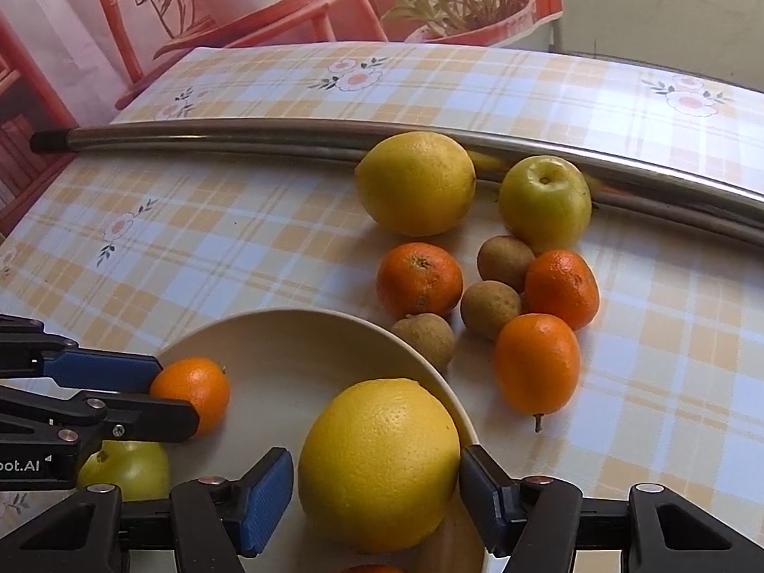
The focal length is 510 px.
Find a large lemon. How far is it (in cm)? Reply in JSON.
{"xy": [377, 471], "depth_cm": 13.0}
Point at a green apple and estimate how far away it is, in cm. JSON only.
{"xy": [546, 205], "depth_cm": 21.3}
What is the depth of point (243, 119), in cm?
34.5
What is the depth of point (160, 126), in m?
0.39
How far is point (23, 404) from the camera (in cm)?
14.3
